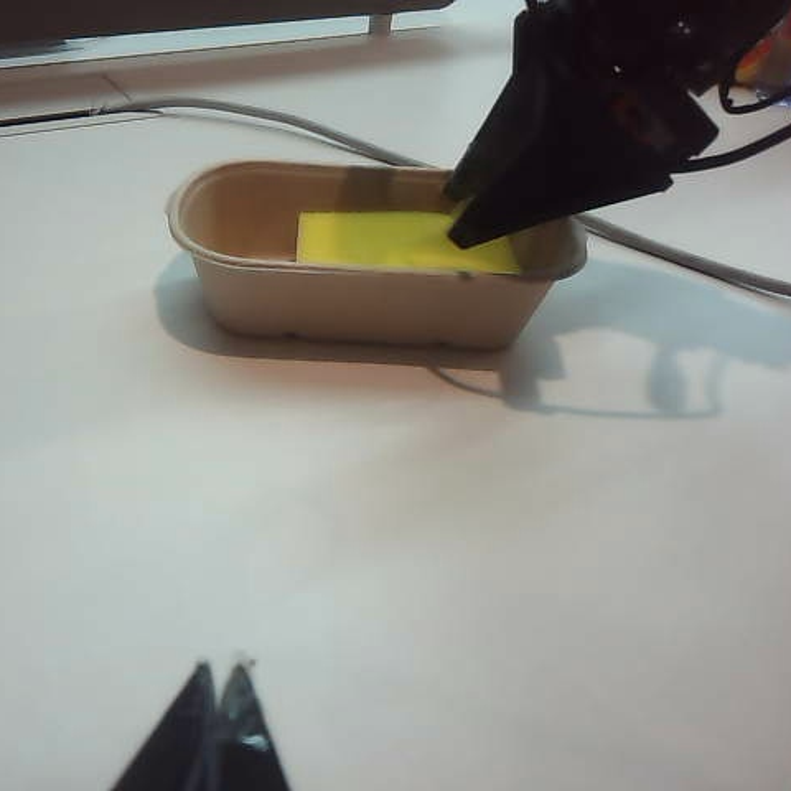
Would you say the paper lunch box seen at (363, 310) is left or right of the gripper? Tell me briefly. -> Right, as far as I can tell.
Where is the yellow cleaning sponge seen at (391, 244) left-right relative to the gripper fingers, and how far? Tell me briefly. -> 5.1 centimetres to the right.
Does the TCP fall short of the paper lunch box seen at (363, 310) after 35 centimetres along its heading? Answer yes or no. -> No.
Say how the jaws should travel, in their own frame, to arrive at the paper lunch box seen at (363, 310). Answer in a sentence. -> It's 3.6 centimetres to the right, 4.4 centimetres down and 23.5 centimetres forward.
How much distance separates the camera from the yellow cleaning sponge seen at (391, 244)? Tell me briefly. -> About 35.0 centimetres.
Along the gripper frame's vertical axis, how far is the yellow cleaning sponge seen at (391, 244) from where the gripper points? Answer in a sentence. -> Move 2.8 centimetres down.
